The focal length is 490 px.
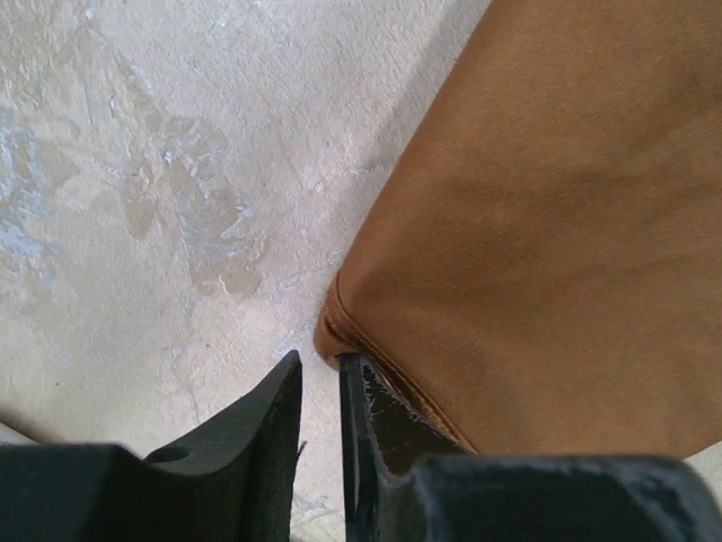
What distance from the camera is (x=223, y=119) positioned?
0.423 ft

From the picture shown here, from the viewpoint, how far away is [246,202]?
0.459 ft

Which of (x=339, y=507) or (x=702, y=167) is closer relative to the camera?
(x=702, y=167)

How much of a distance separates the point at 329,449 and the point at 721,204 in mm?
147

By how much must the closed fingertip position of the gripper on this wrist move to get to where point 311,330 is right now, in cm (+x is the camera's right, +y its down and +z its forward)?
(-0.6, -0.7, 1.1)

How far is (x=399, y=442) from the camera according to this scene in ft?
0.258

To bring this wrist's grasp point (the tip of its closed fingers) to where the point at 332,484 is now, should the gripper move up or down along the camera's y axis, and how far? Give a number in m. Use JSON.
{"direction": "down", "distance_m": 0.061}

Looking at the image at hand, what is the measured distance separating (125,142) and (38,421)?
5.95 inches

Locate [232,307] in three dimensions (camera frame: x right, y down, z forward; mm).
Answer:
(-43, 12, 160)

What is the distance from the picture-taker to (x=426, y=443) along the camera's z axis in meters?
0.079

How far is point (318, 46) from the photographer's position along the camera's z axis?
0.116 meters

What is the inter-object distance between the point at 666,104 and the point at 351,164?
71 millimetres

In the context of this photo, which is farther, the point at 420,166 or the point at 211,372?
the point at 211,372

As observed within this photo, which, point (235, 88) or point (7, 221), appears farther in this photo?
point (7, 221)

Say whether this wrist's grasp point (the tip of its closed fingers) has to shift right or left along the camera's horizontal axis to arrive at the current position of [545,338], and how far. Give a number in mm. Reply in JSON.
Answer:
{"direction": "right", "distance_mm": 55}

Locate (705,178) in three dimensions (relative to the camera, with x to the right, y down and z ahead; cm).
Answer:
(6.8, -1.8, 9.6)

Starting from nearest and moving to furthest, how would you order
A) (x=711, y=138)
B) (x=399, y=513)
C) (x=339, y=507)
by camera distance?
(x=399, y=513) → (x=711, y=138) → (x=339, y=507)

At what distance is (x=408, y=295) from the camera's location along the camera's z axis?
0.140 meters

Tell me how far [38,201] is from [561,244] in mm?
156

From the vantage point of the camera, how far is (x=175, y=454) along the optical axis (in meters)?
0.072

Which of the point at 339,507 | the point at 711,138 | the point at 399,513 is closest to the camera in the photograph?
the point at 399,513

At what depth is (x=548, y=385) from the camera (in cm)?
12.4

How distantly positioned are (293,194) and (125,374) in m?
0.108

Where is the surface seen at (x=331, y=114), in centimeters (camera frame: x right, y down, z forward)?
(-0.8, -4.0, 12.3)

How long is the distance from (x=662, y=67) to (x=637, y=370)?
69 millimetres

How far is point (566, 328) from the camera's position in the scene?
0.116 meters

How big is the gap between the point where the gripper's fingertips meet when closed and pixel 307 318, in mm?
16
